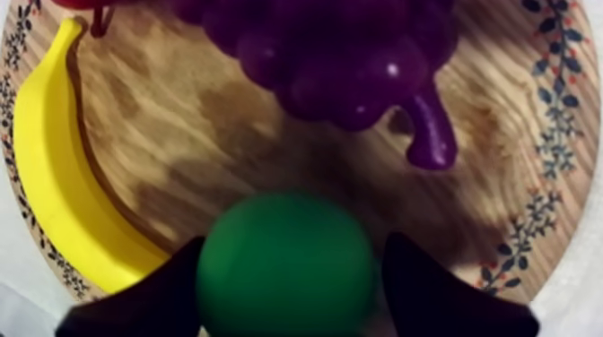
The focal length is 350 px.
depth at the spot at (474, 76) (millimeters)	110
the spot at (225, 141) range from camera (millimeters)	138
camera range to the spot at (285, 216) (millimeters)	105
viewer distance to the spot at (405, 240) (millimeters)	117
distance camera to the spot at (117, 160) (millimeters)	149
